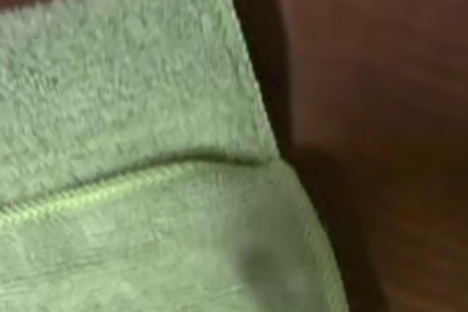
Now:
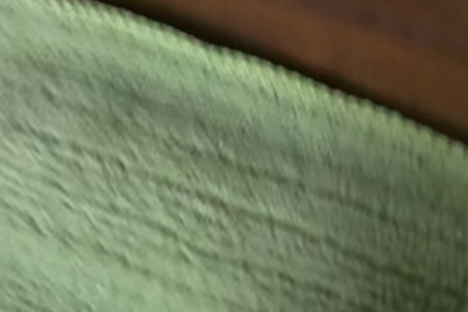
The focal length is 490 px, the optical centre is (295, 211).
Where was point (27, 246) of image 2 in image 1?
out of view
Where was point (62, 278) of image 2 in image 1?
out of view
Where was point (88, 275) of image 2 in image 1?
out of view
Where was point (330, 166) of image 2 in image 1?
out of view
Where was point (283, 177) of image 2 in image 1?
out of view
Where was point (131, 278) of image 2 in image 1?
out of view
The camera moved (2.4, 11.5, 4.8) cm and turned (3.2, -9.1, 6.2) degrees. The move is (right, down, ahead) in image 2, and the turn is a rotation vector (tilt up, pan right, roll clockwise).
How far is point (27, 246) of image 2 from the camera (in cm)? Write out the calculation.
Match in image 1: out of view, so can't triangulate
Estimated depth ≈ 11.0 cm
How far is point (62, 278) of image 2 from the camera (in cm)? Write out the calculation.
Match in image 1: out of view, so can't triangulate
Estimated depth ≈ 10.8 cm
